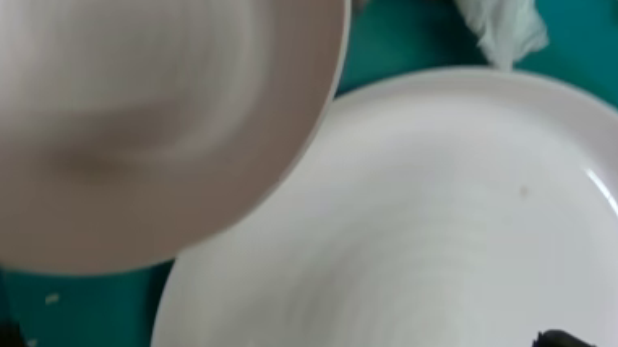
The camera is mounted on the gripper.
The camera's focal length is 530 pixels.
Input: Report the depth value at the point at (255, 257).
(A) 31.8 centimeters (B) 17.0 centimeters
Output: (B)
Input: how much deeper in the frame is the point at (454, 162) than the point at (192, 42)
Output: 2.5 centimeters.
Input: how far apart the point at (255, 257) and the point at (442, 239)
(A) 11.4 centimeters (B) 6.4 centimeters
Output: (B)
